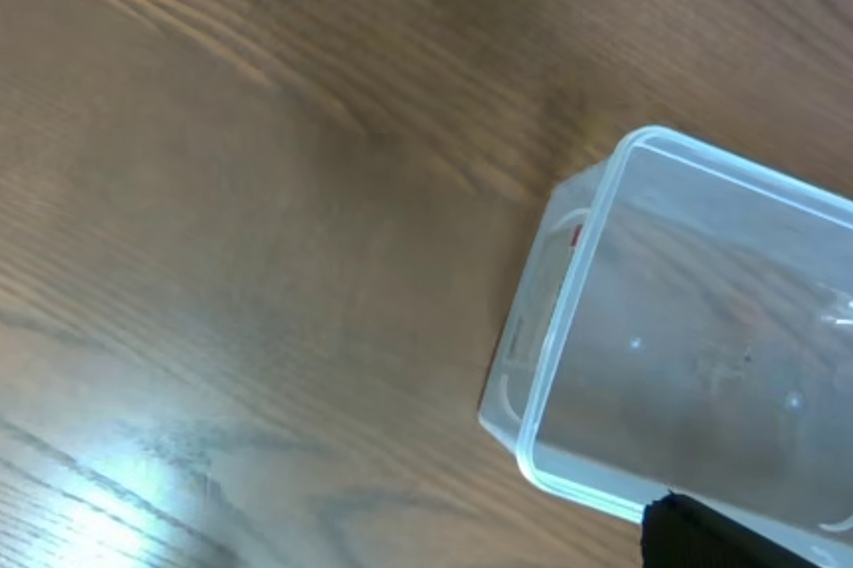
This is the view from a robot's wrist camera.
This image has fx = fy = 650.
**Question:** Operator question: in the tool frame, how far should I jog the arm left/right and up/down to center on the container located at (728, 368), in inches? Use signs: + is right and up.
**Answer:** (10.2, -6.0)

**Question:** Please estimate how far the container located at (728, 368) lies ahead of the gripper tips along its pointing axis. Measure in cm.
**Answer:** 28.9

